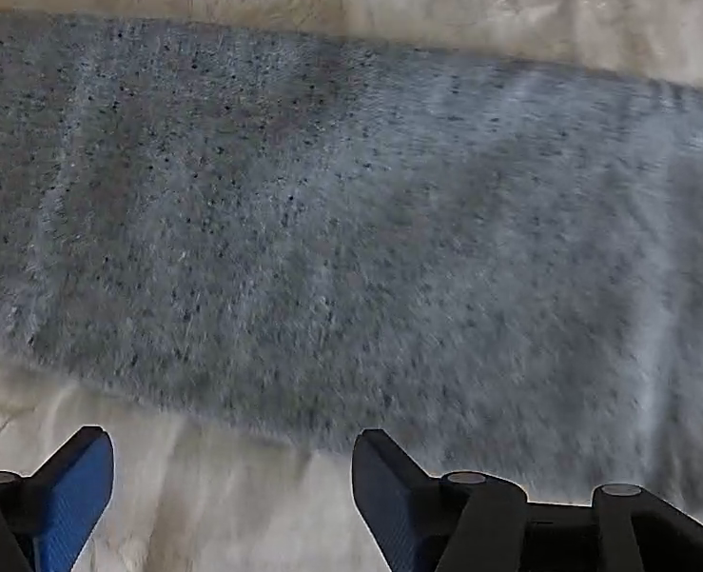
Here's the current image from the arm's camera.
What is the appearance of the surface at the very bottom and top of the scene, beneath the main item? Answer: It is a pale cream or beige surface that appears wrinkled.
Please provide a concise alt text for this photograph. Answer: A speckled grey piece of fabric lies spread out in front of a robotic gripper.
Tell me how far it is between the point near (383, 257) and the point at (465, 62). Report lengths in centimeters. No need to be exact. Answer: About 8 centimetres.
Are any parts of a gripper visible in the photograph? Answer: Yes, parts of a gripper are visible along the bottom edge.
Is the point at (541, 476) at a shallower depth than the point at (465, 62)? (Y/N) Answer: Y.
